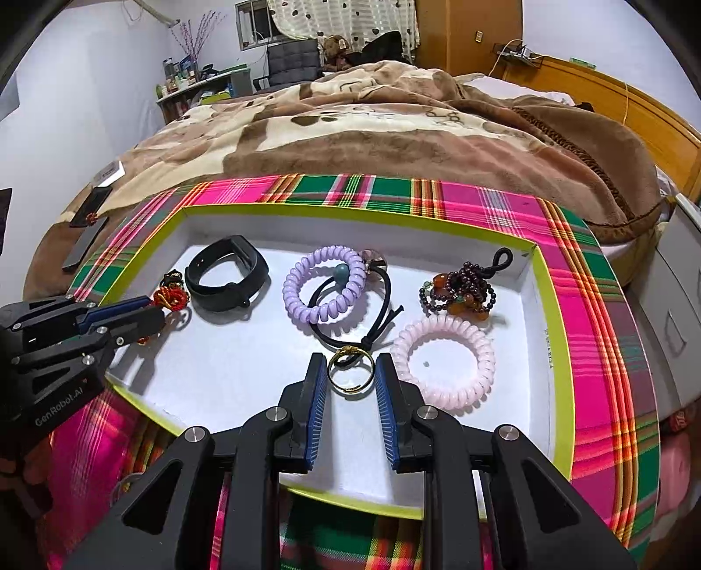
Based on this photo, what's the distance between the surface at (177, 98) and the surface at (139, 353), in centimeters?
257.7
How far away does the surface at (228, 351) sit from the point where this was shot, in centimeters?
14.3
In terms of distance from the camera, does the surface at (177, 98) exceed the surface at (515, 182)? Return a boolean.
True
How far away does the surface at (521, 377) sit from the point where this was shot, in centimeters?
12.1
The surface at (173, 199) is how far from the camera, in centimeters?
28.2
